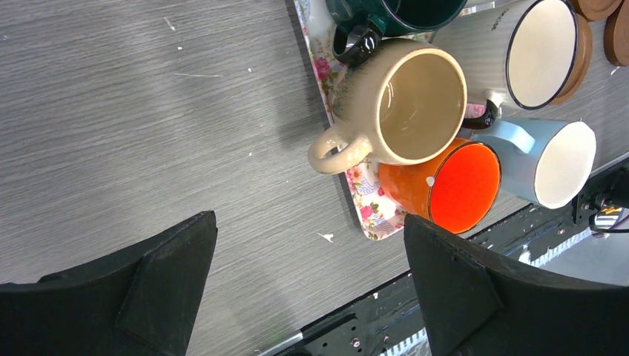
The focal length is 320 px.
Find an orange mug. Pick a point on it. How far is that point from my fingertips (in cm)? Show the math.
Where the fingertips would meet: at (309, 218), depth ≈ 14.9 cm
Orange mug: at (444, 188), depth ≈ 27.6 cm
Forward = object depth − fingertip depth = 27.6 − 14.9 = 12.7 cm
Right of the fingertips ≈ 11.5 cm
Down from the fingertips ≈ -1.0 cm
Total distance = √(forward² + right² + down²) = √(12.7² + 11.5² + (-1.0)²) = 17.2 cm
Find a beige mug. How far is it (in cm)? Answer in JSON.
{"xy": [400, 96], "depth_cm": 29.3}
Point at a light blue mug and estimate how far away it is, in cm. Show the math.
Pixel: (544, 148)
Edge pixels: (529, 201), (535, 119)
Size in the image = √((535 − 529)² + (201 − 119)²) = 82 px
Physical size ≈ 7.6 cm
Depth = focal length × physical size / size in the image = 320 × 7.6 / 82 = 29.7 cm
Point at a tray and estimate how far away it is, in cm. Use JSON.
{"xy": [380, 213], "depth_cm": 36.7}
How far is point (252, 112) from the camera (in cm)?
28.3
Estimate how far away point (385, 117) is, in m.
0.31
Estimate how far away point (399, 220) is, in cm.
37.2
